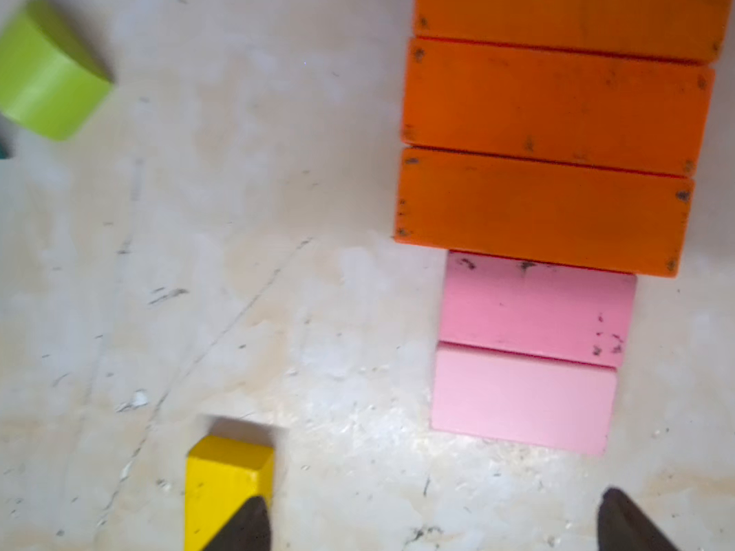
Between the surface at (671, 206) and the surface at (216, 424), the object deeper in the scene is the surface at (216, 424).
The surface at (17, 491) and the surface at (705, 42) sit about 0.31 m from each other.
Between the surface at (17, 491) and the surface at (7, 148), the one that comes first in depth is the surface at (7, 148).
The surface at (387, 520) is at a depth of 0.19 m.
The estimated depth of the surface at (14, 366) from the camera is 0.21 m.
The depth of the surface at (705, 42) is 0.12 m.
